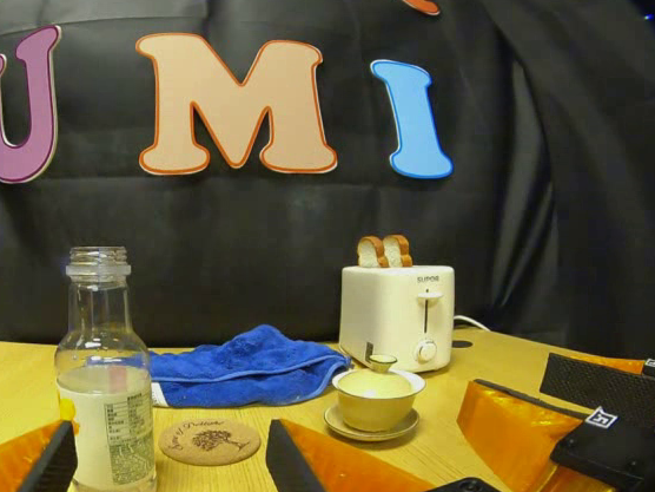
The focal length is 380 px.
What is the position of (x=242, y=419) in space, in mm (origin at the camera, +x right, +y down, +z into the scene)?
(-75, 205, 350)

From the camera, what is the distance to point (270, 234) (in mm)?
629

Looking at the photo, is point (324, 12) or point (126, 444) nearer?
point (126, 444)

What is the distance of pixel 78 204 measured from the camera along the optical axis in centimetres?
50.1

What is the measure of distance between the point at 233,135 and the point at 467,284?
0.557 m

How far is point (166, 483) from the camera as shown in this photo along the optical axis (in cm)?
21.4

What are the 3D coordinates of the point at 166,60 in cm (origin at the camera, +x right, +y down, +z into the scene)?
(-24.5, -37.7, 54.7)

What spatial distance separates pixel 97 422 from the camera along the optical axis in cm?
15.9

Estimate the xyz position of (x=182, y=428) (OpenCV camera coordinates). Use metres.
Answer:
(-0.126, 0.203, 0.306)

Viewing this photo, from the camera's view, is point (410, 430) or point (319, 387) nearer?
point (410, 430)

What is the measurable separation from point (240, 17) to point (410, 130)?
41.0 cm

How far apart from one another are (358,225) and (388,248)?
0.134 metres

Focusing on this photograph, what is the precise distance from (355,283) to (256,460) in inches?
14.73

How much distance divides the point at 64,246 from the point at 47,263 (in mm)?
48

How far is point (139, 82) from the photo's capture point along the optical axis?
534 millimetres

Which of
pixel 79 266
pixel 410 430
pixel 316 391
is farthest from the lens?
pixel 316 391

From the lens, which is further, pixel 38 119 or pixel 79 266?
pixel 38 119

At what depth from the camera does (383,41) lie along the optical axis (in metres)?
0.732

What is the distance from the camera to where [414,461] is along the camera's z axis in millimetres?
277

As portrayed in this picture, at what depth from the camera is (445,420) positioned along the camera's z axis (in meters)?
0.354

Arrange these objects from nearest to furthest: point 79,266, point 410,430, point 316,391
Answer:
point 79,266
point 410,430
point 316,391

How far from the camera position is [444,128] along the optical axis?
2.500ft

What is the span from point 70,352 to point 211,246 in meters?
0.436
